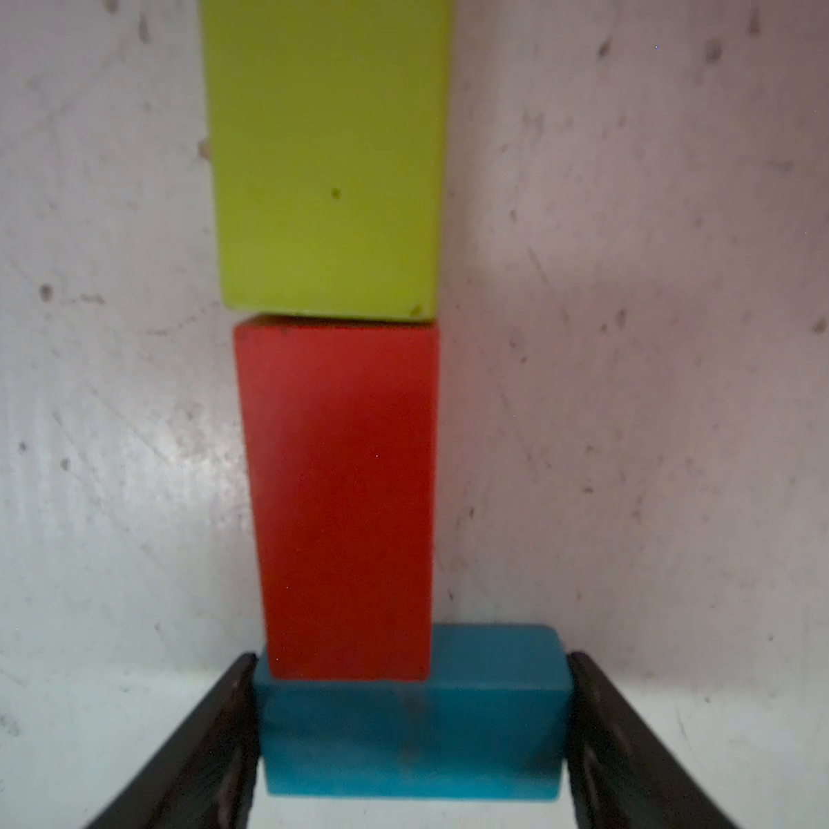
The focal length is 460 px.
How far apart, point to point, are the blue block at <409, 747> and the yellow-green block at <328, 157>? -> That's roughly 0.096 m.
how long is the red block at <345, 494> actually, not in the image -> My estimate is 0.061 m.
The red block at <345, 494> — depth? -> I'd estimate 0.075 m.
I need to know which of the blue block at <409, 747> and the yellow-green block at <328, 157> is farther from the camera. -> The more distant is the blue block.
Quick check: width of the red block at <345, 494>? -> 0.030 m or so.
